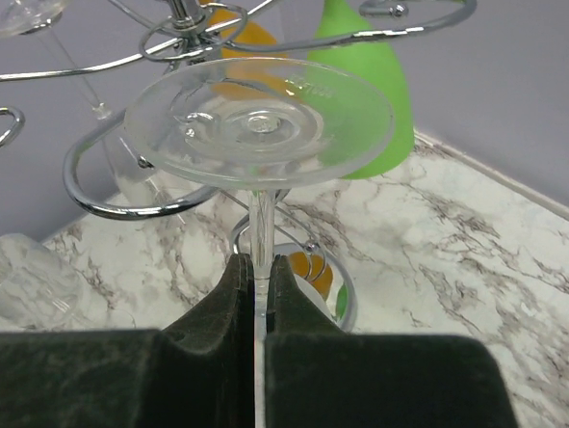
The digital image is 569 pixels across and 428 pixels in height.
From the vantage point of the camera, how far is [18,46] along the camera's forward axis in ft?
1.483

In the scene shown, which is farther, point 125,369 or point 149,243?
point 149,243

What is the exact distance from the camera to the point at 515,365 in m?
0.359

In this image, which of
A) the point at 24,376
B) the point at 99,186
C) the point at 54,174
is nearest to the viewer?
the point at 24,376

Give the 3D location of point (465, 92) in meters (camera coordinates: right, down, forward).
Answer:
(0.227, -0.153, 0.473)

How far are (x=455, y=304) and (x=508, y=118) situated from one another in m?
0.230

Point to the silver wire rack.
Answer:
[132,211]

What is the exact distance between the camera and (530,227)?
0.444m

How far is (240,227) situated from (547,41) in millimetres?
394

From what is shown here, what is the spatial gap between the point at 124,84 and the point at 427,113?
1.468 feet

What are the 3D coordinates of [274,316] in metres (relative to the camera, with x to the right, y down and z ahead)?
(-0.002, 0.023, 0.084)

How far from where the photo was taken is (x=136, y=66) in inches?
21.70

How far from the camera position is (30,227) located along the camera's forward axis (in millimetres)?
580

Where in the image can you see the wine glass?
[257,125]

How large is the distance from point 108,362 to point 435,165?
1.796ft

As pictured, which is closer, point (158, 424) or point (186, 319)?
point (158, 424)

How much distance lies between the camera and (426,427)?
2.9 centimetres

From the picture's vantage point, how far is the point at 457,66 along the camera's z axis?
1.506ft

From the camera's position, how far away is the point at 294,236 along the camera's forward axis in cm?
49.0
